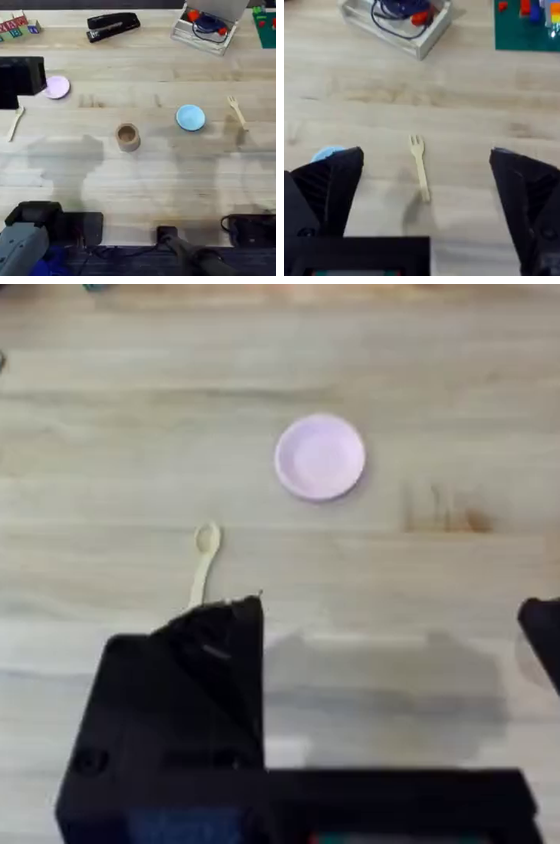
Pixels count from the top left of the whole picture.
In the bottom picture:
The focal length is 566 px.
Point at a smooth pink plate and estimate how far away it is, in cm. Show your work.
Location: (319, 455)
Endpoints: (274, 457), (366, 457)
Size in pixels = 366 - 274 = 92 px
Real size: about 8.0 cm
Depth = focal length * real size / size in pixels = 566 * 8.0 / 92 = 49.2 cm
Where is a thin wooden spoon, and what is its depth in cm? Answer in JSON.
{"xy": [204, 556], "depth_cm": 49.8}
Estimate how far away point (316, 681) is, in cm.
46.7
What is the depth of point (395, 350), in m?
0.519
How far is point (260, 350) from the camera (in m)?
0.535
